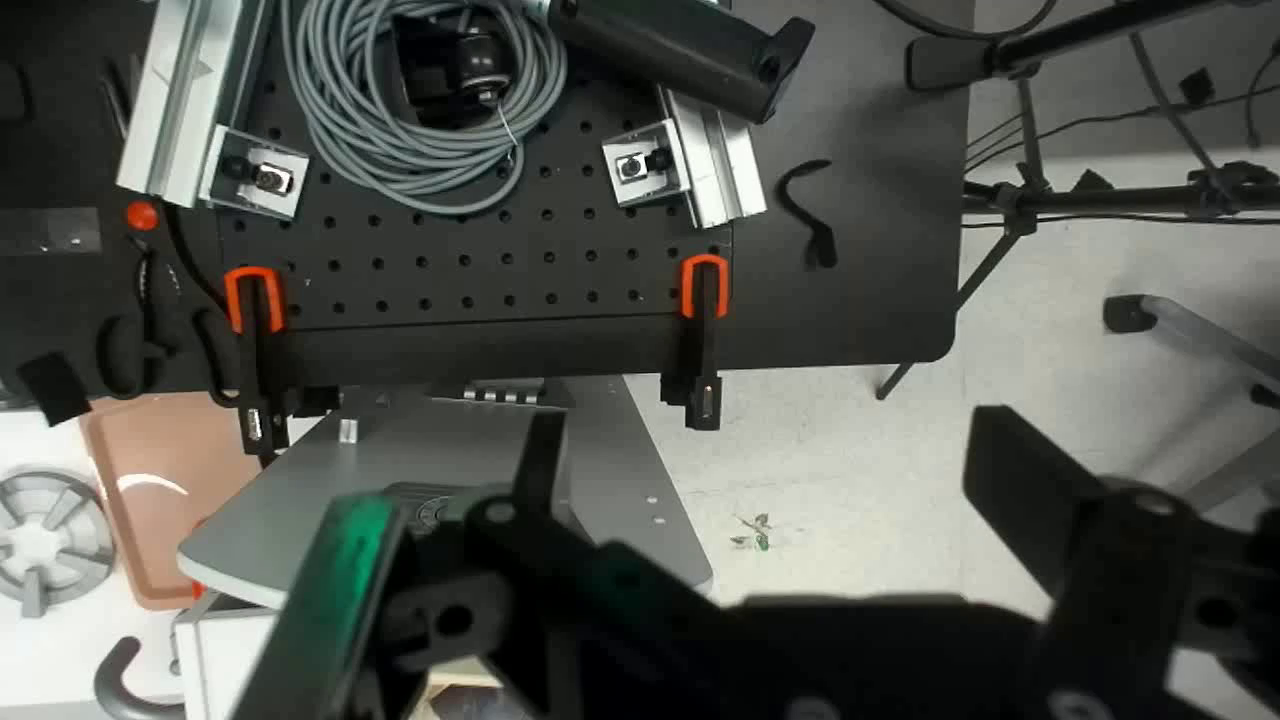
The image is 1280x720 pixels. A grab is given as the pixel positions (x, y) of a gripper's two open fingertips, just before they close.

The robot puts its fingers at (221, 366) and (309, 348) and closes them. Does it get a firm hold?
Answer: Yes

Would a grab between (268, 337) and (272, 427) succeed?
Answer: No

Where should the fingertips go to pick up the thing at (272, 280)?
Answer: [[224, 367], [306, 353]]

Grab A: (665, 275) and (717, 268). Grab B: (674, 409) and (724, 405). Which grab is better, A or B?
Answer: B

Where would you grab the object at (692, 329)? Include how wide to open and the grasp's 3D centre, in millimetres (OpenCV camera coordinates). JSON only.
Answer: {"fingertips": [[666, 339], [725, 338]], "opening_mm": 38, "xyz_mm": [36, -13, 462]}

